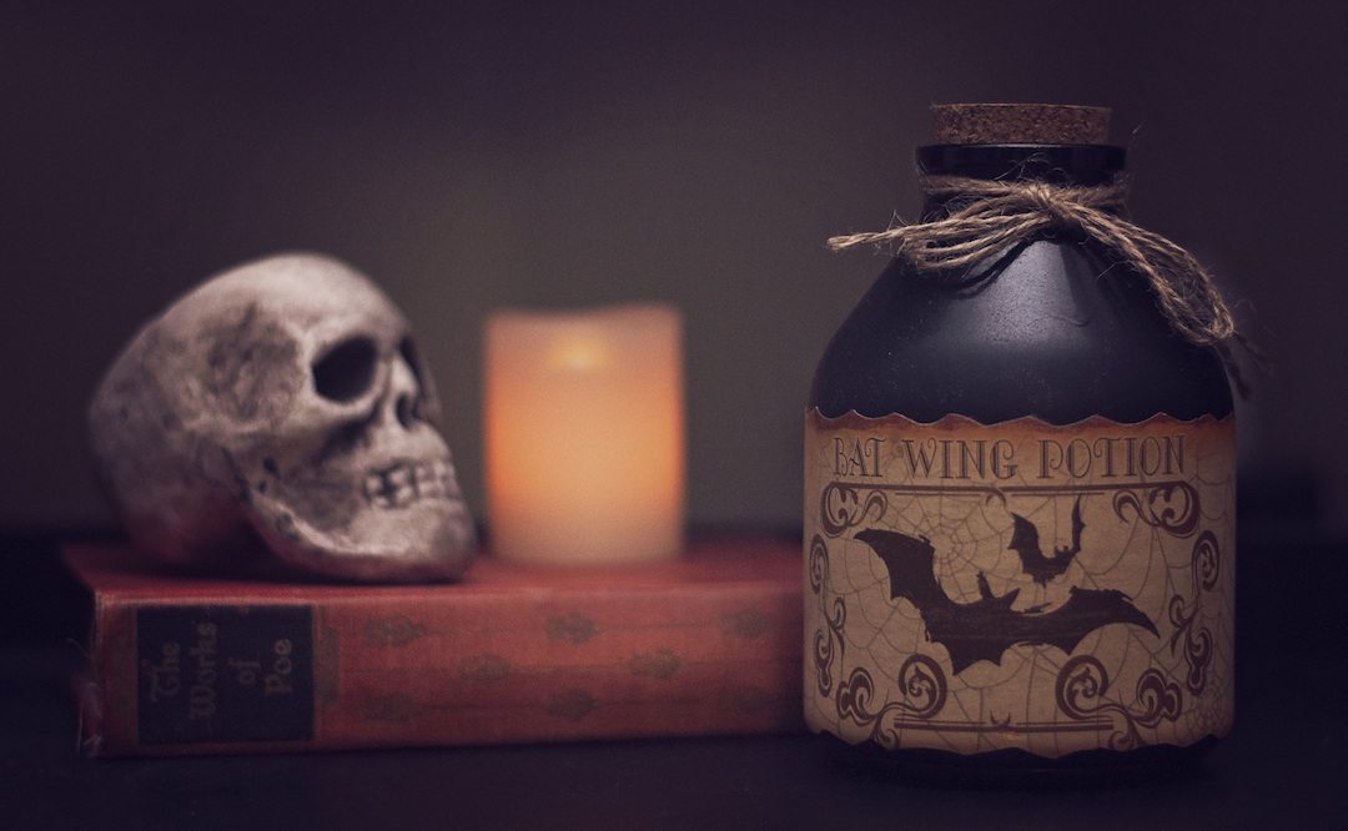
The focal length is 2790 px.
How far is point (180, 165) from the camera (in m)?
0.980
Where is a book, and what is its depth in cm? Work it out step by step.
Position in the image: (443, 656)
Edges: (94, 666), (799, 640)
Size in pixels = √((799 − 94)² + (666 − 640)²) = 705 px
True size ≈ 18.4 cm
Depth = focal length × true size / size in pixels = 2790 × 18.4 / 705 = 72.8 cm
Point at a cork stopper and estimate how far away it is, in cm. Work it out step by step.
Position in the image: (1021, 124)
Edges: (936, 122), (1108, 124)
Size in pixels = √((1108 − 936)² + (124 − 122)²) = 172 px
True size ≈ 4.1 cm
Depth = focal length × true size / size in pixels = 2790 × 4.1 / 172 = 66.5 cm
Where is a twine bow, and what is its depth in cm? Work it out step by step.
Position in the image: (1060, 208)
Edges: (833, 237), (1258, 354)
Size in pixels = √((1258 − 833)² + (354 − 237)²) = 441 px
True size ≈ 10.4 cm
Depth = focal length × true size / size in pixels = 2790 × 10.4 / 441 = 65.8 cm
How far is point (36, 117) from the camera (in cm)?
96.6
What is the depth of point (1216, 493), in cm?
66.8
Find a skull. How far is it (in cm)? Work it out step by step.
Position in the image: (283, 429)
Edges: (116, 362), (467, 510)
Size in pixels = √((467 − 116)² + (510 − 362)²) = 381 px
True size ≈ 10.5 cm
Depth = focal length × true size / size in pixels = 2790 × 10.5 / 381 = 76.9 cm
